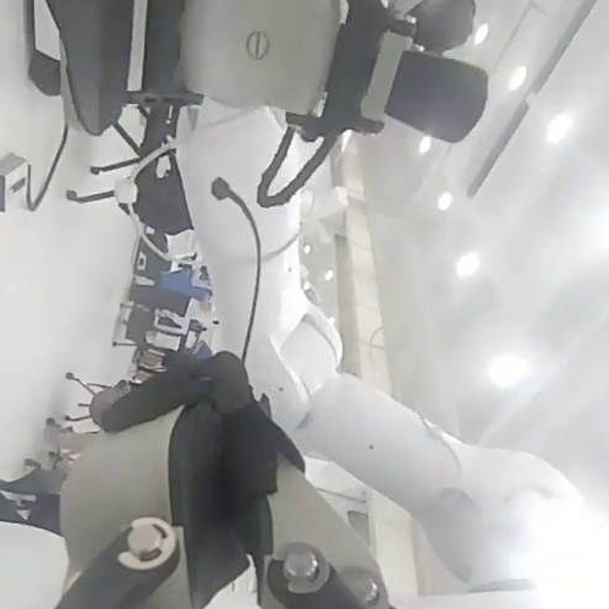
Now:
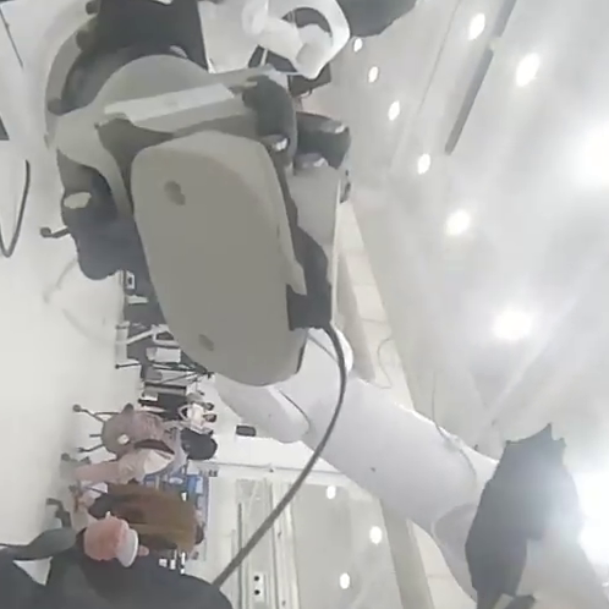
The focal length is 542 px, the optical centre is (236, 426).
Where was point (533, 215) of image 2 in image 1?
[543, 268]
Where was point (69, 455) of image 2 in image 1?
[54, 420]
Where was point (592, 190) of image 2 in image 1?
[602, 253]
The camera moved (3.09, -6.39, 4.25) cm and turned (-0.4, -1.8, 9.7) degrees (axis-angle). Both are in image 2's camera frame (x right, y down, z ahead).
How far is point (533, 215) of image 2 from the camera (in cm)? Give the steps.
Match in image 1: (543, 268)
Lens distortion: small
Without the rotation = (543, 268) rotated by (0.4, 1.8, -9.7) degrees = (534, 209)
Shift in y = 209 - 215 = -6 px, too small to triangulate
Estimated depth ~ 498.1 cm
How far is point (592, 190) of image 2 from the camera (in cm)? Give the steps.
Match in image 1: (602, 253)
Lens distortion: small
Without the rotation = (602, 253) rotated by (0.4, 1.8, -9.7) degrees = (592, 183)
Shift in y = 183 - 190 = -7 px, too small to triangulate
Estimated depth ~ 451.6 cm
